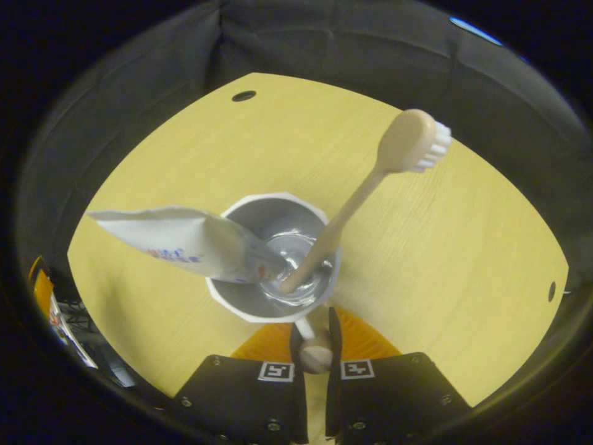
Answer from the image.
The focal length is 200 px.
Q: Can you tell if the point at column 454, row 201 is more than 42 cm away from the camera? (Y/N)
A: N.
